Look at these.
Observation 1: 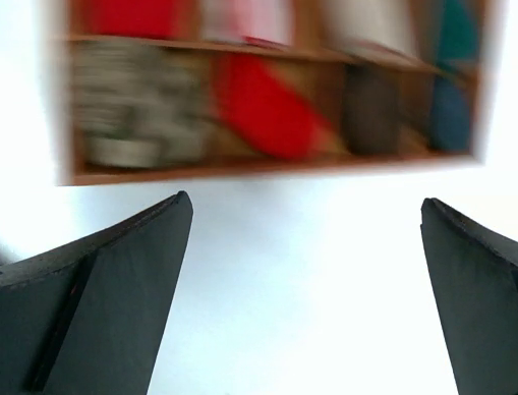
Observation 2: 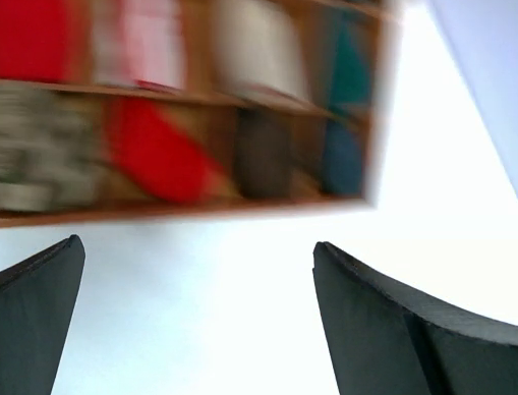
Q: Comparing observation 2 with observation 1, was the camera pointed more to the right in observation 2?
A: yes
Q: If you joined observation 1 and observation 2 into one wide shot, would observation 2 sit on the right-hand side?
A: yes
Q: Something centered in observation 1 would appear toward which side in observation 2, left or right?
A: left
